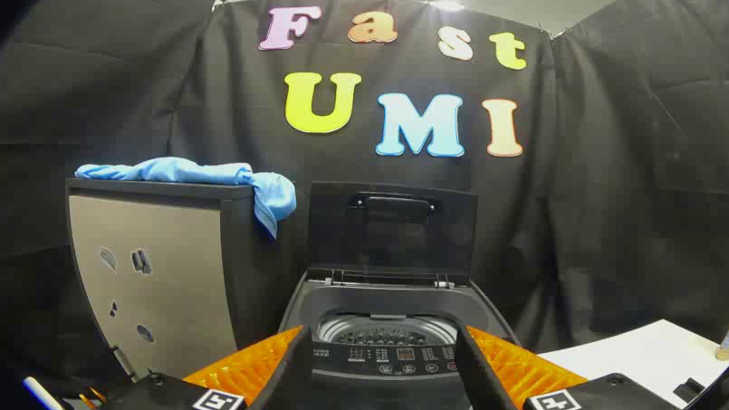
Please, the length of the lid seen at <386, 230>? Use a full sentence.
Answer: End to end, the lid seen at <386, 230> spans about 35 cm.
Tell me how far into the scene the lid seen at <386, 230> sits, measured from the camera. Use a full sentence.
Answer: The lid seen at <386, 230> is at a depth of 61 cm.
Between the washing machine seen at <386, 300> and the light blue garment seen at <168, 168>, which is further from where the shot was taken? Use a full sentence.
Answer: Of the two, the light blue garment seen at <168, 168> and the washing machine seen at <386, 300>, the farther is the washing machine.
